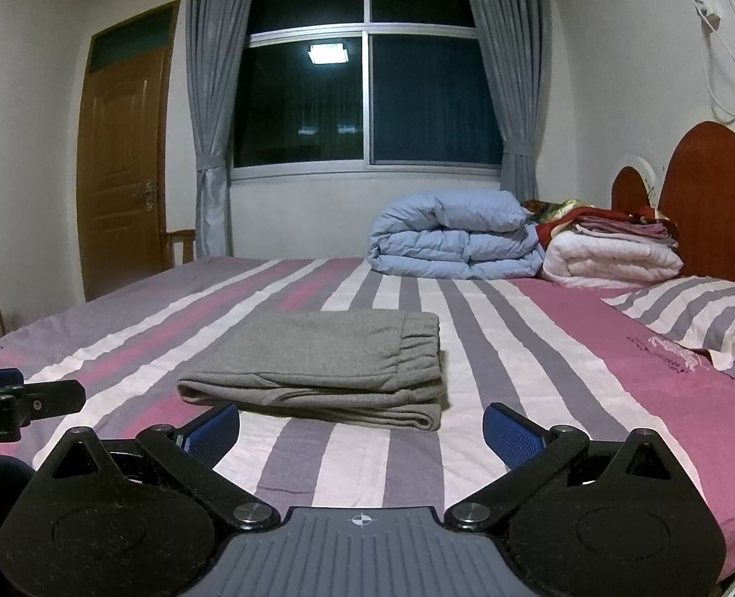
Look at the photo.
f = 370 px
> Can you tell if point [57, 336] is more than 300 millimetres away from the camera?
Yes.
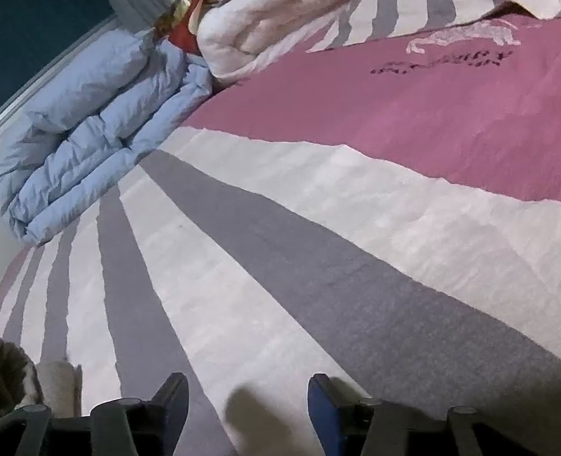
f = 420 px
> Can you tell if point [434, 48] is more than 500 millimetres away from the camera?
No.
